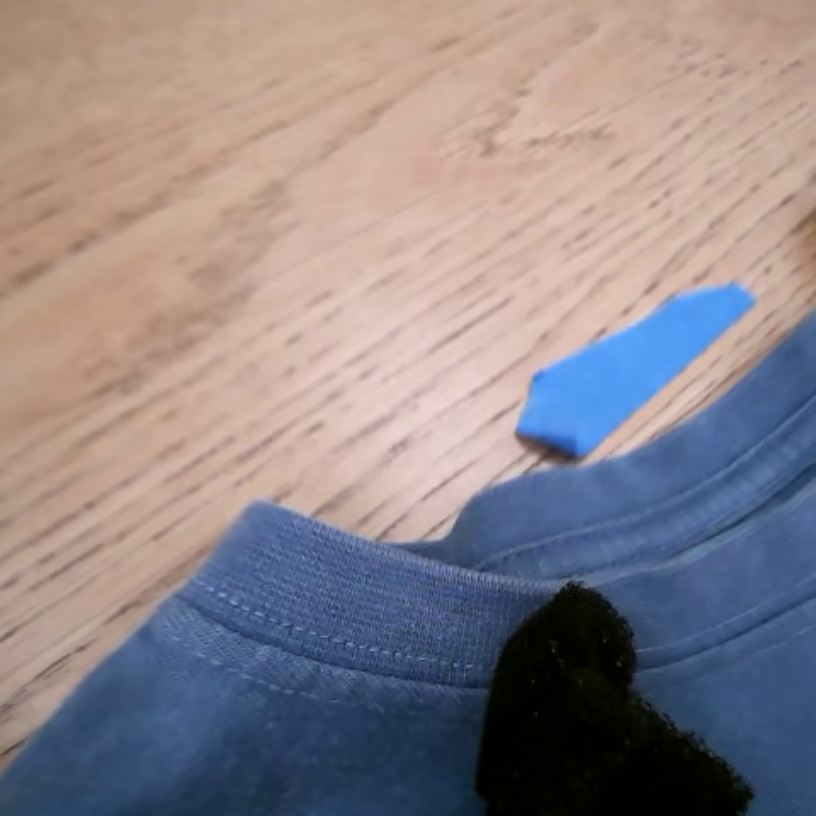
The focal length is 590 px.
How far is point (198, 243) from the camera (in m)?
0.134
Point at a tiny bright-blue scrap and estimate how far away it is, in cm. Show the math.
Position in the image: (634, 366)
Opposite edges: (609, 335), (659, 391)
Apparent size = sqrt((659 - 609)**2 + (391 - 335)**2) = 75 px
True size ~ 1.7 cm
Depth = focal length * true size / apparent size = 590 * 1.7 / 75 = 13.4 cm
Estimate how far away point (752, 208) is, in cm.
16.1
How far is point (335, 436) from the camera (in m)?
0.118
